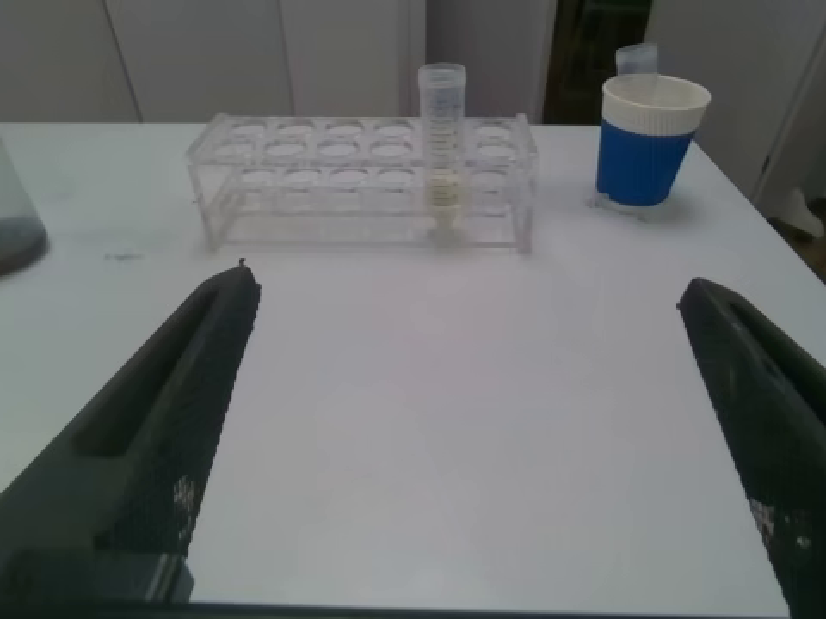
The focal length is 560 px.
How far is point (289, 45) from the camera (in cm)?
126.5
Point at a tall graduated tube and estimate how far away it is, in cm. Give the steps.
Location: (439, 76)
Edge pixels: (442, 64), (442, 226)
Size in the image = 226 - 64 = 162 px
True size ≈ 10.7 cm
Distance from the camera = focal length * true size / size in the image = 560 * 10.7 / 162 = 37.0 cm
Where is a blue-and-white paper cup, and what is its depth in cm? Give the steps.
Location: (639, 183)
Edge pixels: (649, 205), (657, 77)
Size in the image = sqrt((657 - 649)^2 + (205 - 77)^2) = 128 px
True size ≈ 9.9 cm
Distance from the camera = focal length * true size / size in the image = 560 * 9.9 / 128 = 43.3 cm
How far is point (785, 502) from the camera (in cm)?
8.5
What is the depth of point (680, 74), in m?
1.443
